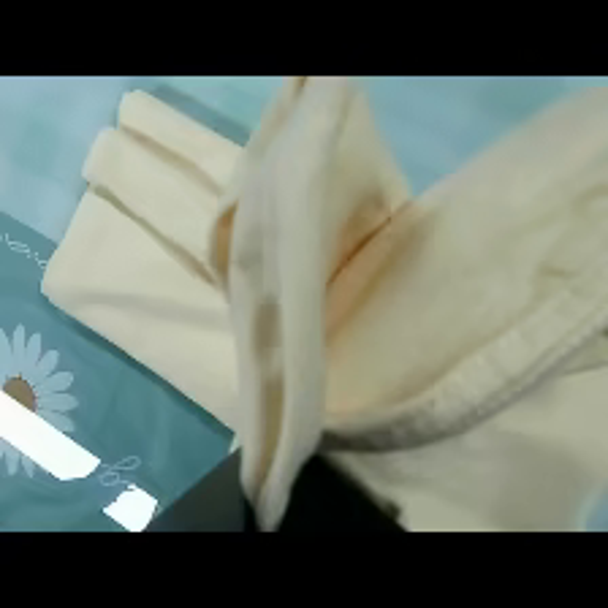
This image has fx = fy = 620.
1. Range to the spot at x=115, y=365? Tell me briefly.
That's 44.0 cm.
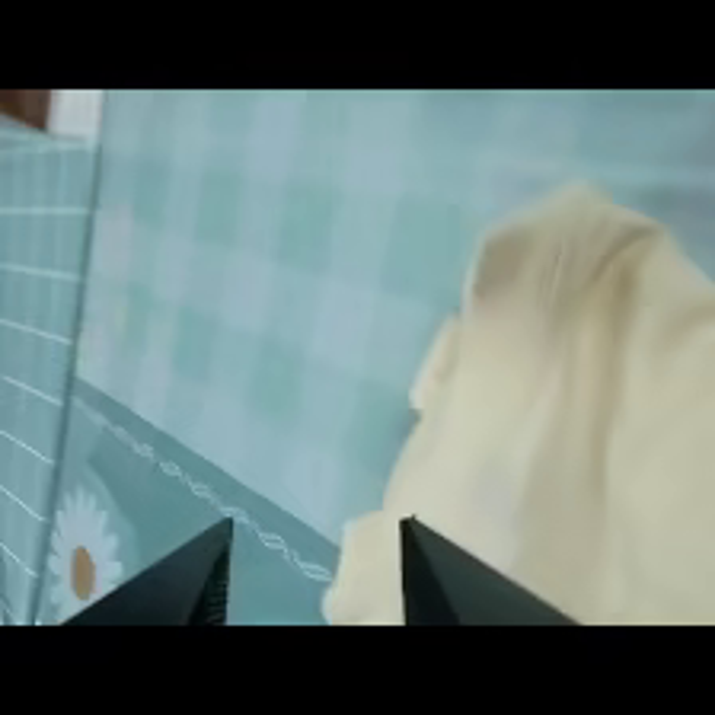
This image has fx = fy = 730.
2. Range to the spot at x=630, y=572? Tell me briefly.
That's 24.7 cm.
